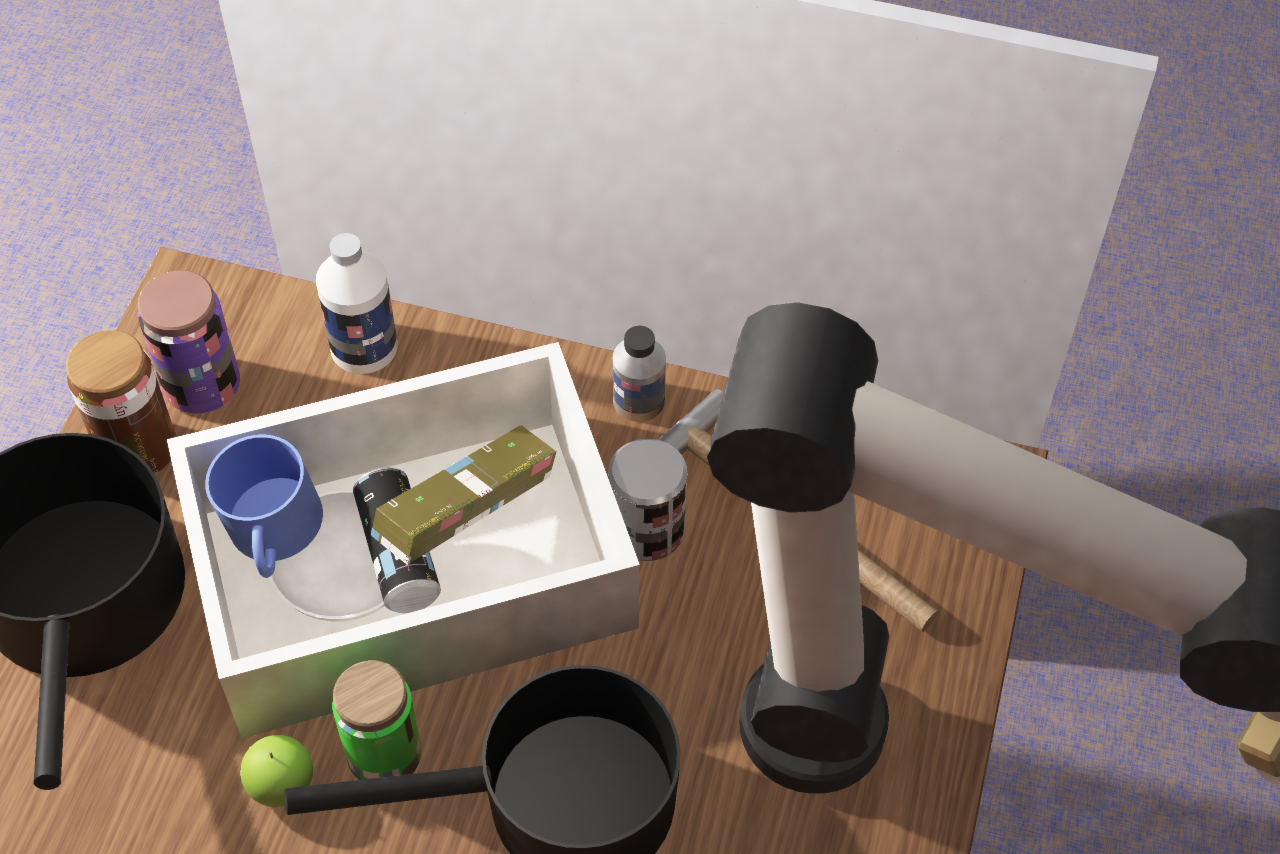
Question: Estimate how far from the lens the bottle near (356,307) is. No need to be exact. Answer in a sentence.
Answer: It's about 191 cm away.

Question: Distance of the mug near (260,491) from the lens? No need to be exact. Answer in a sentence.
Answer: The camera is 186 cm from the mug near (260,491).

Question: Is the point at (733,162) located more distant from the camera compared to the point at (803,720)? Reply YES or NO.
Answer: YES

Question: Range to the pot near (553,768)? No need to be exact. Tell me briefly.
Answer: Depth: 176 cm.

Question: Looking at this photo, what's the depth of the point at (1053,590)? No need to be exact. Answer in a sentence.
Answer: It's roughly 289 cm from the lens.

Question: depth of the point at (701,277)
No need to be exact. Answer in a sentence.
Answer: The camera is 229 cm from the point at (701,277).

